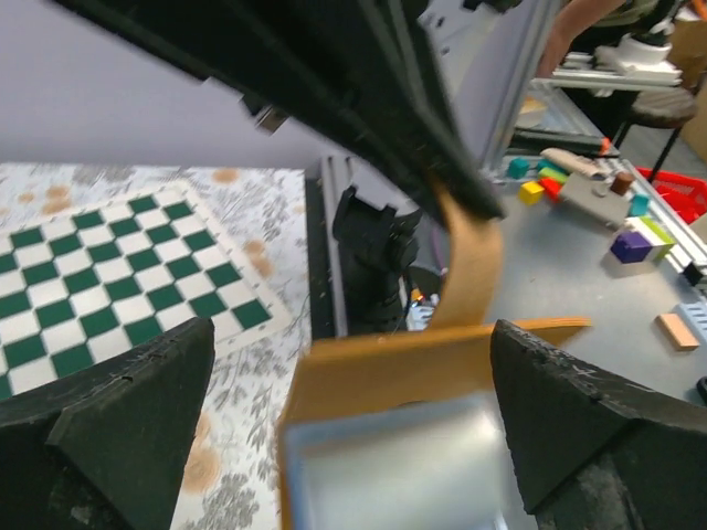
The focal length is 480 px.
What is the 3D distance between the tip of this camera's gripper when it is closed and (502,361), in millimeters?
47

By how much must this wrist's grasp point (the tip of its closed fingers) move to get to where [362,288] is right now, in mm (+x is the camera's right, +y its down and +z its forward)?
(13, 7, 401)

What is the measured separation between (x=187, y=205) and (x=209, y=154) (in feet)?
0.422

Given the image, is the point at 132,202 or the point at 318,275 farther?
the point at 132,202

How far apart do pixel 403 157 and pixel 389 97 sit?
17mm

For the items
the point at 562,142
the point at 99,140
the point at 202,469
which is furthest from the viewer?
the point at 562,142

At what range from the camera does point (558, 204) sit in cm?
77.9

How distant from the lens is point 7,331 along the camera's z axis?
0.505 m

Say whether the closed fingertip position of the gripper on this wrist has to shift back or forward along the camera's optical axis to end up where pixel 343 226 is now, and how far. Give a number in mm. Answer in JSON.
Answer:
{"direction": "forward", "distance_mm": 347}

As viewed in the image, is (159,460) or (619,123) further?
(619,123)

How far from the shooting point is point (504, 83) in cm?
74.6

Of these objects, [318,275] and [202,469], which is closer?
[202,469]

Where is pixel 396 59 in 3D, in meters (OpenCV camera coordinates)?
(0.011, -0.052, 0.120)

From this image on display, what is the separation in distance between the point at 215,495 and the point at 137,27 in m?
0.397

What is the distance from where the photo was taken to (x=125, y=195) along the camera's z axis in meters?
0.690

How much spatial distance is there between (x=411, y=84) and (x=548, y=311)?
546mm

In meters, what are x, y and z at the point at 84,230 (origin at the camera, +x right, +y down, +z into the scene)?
(-0.358, -0.046, 0.629)

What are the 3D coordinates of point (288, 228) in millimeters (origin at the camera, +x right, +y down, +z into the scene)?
(-91, -52, 675)

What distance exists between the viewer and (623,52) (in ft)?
3.951

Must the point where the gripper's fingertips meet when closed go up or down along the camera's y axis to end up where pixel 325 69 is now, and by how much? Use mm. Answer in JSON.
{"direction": "up", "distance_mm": 71}

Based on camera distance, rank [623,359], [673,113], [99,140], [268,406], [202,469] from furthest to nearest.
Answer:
[673,113]
[99,140]
[623,359]
[268,406]
[202,469]

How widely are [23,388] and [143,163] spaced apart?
42.2 centimetres

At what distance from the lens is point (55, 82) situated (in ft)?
2.213

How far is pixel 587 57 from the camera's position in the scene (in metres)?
1.268

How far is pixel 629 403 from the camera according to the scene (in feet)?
0.266

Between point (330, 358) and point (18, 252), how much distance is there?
2.005ft

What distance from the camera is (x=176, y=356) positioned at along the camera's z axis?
119mm
